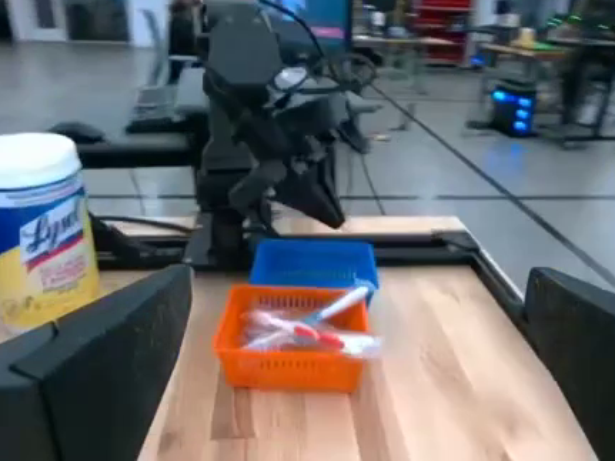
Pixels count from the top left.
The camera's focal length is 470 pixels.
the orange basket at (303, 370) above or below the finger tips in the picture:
below
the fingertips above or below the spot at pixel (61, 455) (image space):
above
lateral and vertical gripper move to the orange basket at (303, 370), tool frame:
left 2.4 cm and down 25.0 cm
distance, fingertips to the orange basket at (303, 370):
36.6 cm
